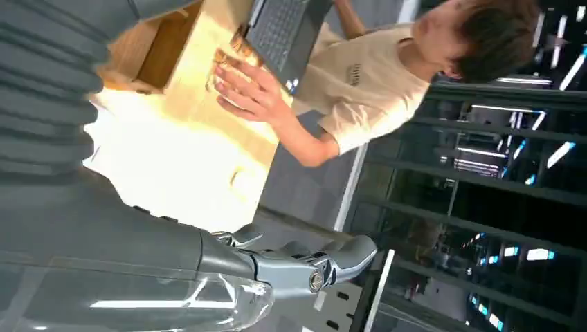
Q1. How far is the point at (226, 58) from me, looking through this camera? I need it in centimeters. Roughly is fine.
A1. 59

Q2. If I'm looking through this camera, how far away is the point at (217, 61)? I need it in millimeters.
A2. 576

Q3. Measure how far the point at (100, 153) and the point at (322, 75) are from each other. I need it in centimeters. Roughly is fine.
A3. 68

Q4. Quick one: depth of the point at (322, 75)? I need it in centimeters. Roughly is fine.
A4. 93

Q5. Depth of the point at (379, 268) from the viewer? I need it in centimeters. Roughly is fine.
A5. 114

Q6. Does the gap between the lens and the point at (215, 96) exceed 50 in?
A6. Nope

